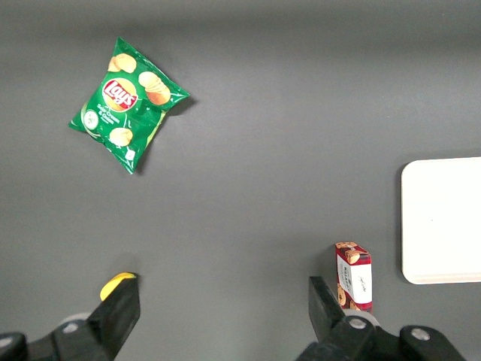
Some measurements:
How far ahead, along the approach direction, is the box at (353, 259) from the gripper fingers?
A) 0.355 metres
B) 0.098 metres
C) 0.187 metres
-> A
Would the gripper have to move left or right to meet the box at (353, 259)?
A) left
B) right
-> B
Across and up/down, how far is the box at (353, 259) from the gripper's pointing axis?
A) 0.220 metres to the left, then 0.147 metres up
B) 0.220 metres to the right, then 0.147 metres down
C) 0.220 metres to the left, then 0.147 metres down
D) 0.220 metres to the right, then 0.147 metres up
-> B
